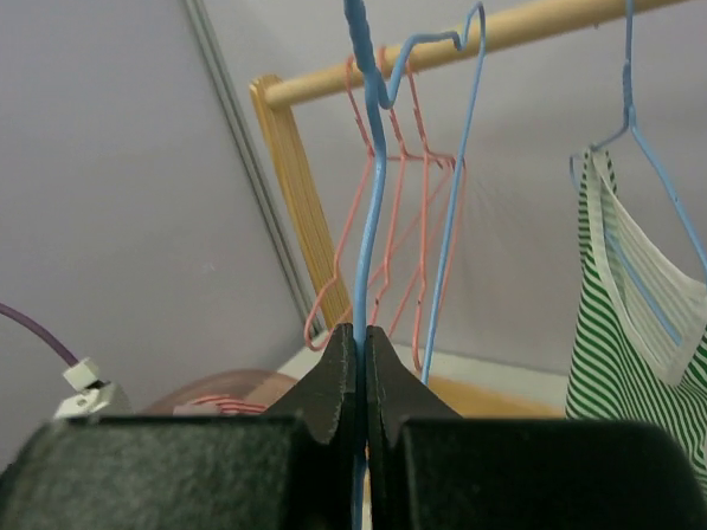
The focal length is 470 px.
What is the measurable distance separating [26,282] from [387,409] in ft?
2.716

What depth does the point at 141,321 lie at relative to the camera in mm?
867

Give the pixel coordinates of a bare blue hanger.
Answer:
(374, 201)

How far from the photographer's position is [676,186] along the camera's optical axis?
548mm

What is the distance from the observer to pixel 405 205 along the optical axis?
823 millimetres

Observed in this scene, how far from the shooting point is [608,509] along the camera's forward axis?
0.029 metres

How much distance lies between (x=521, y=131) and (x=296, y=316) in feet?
2.334

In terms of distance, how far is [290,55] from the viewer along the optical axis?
83.6 centimetres

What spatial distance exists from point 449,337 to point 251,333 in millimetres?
444

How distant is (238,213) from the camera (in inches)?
39.87

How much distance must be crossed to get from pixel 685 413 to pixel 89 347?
843mm

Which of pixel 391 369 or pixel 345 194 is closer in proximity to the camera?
pixel 391 369

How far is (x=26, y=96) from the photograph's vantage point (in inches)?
28.27

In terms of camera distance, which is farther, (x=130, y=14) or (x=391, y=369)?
(x=130, y=14)

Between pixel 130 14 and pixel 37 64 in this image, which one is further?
pixel 130 14

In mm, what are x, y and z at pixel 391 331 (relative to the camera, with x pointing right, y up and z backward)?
(82, -145, -1003)

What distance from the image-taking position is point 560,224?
0.663 metres

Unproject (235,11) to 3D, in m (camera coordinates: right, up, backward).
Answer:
(-0.220, 0.472, -0.873)
